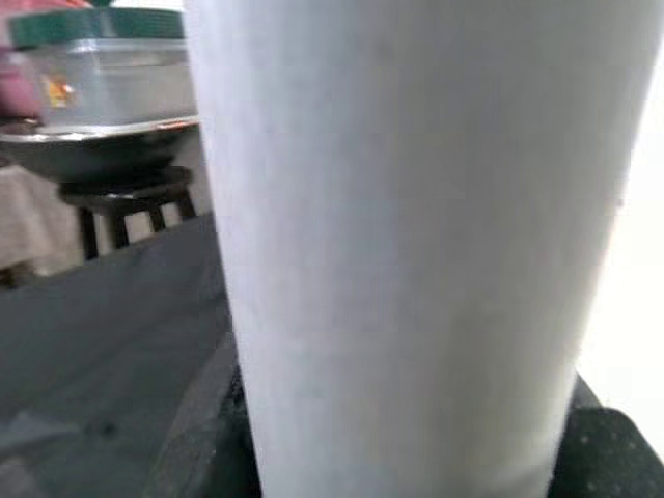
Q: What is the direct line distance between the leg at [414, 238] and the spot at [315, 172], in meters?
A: 0.013m
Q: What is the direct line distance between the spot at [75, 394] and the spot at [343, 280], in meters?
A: 0.291m
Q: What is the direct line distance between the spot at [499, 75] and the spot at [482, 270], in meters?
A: 0.020m
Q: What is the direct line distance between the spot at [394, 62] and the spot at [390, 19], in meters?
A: 0.004m
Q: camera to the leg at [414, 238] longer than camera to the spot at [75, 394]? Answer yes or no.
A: no
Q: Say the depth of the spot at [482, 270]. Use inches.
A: 1.8in
